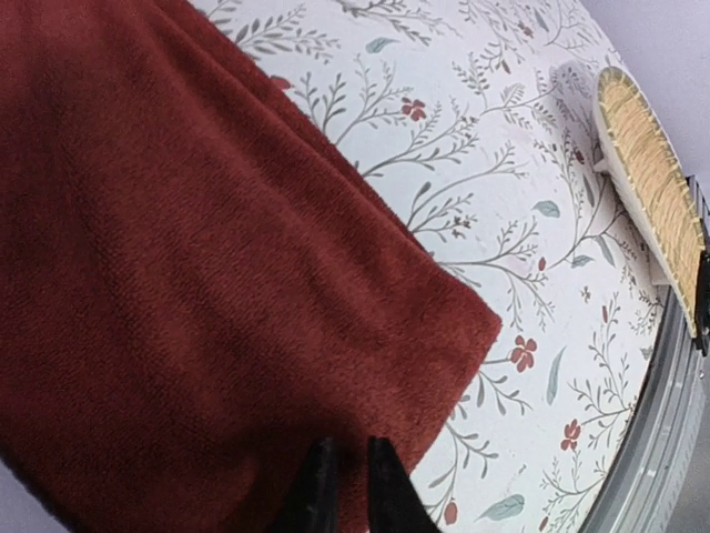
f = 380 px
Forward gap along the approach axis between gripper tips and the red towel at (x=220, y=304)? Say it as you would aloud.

two centimetres

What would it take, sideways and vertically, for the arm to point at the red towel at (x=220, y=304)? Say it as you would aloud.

left by four centimetres / up by four centimetres

